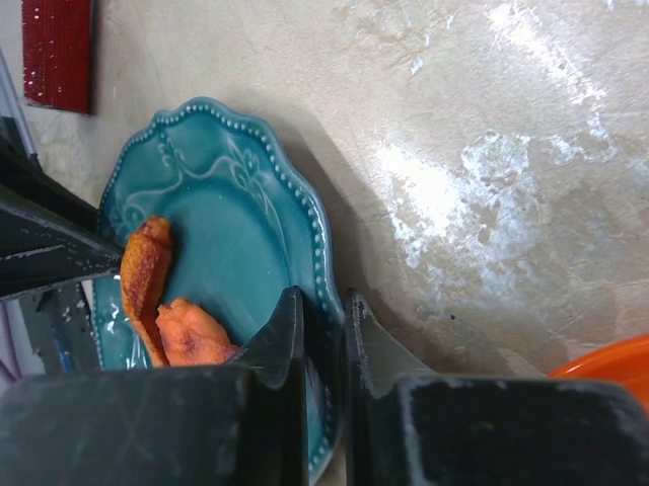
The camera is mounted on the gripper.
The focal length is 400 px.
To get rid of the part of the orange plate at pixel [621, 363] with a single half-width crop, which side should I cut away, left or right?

right

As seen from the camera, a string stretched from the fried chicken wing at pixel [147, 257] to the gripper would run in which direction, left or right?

right

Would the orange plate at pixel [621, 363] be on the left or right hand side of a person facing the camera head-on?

left

